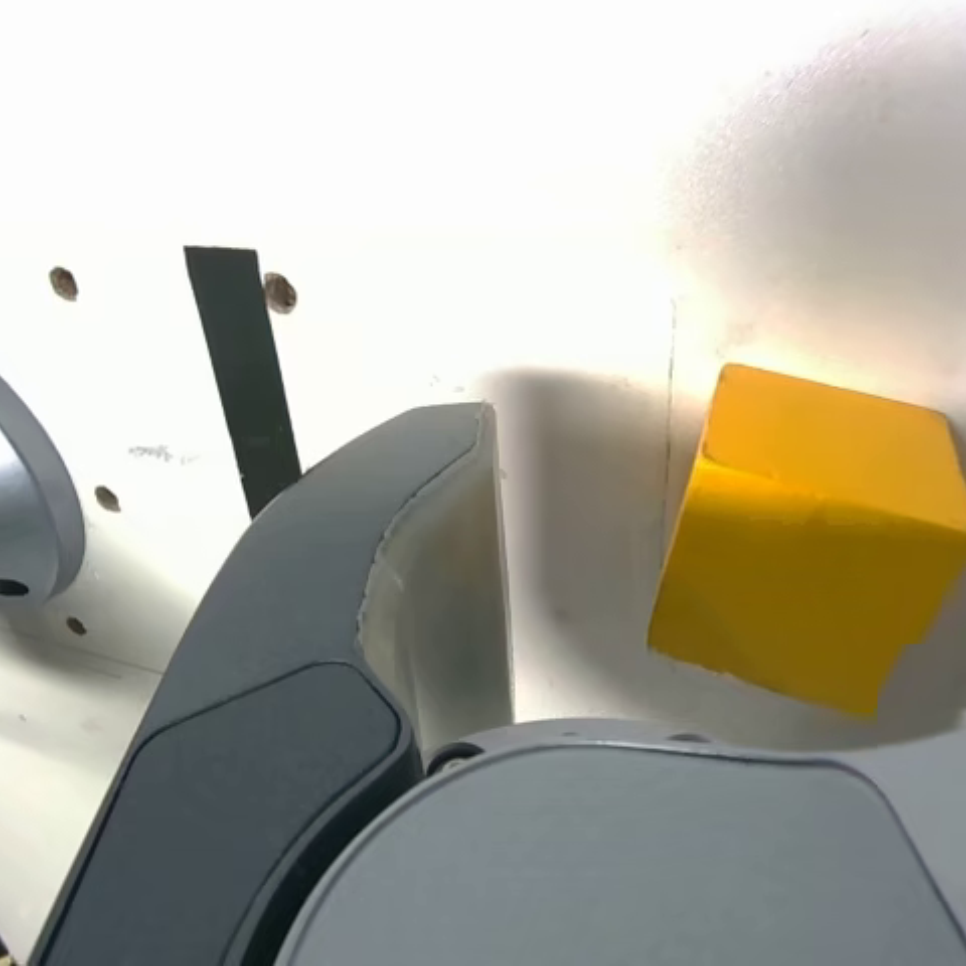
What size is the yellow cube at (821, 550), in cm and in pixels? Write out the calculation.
Actual size ~ 5.5 cm
Opposite edges: (781, 691), (866, 395)
Apparent size = sqrt((866 - 781)**2 + (691 - 395)**2) = 308 px
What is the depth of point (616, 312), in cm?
15.2
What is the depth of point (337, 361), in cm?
18.1
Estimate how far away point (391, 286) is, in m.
0.17
